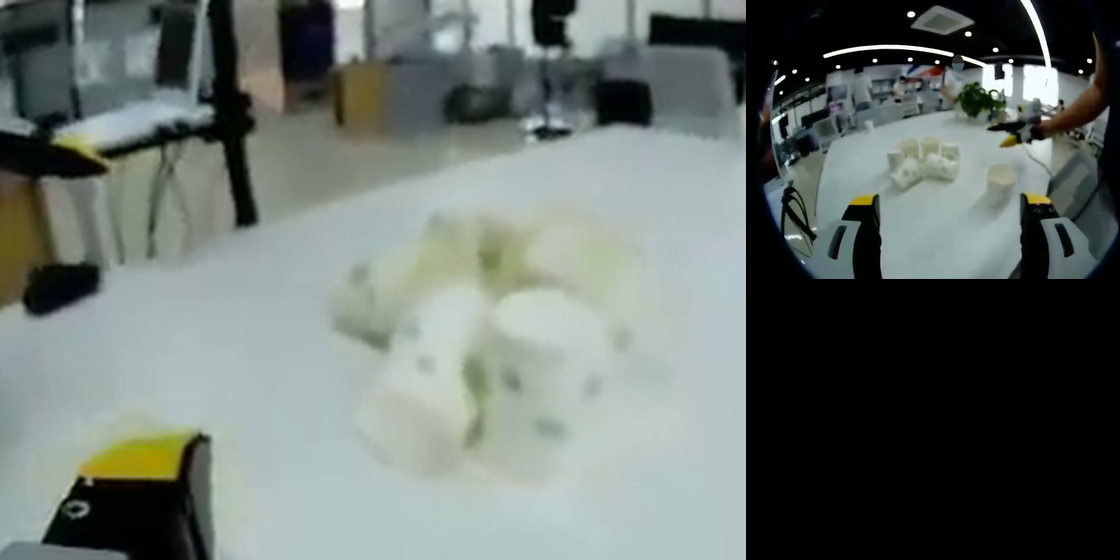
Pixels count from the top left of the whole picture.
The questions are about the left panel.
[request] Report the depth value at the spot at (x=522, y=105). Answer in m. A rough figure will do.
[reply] 4.88 m
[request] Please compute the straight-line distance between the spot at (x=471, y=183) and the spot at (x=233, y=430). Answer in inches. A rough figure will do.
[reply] 22 in
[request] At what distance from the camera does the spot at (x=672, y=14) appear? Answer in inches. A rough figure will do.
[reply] 159 in
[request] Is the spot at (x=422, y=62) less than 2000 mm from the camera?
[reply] no
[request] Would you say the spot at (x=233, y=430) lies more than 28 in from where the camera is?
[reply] no
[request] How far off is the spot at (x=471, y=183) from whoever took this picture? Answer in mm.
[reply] 762 mm
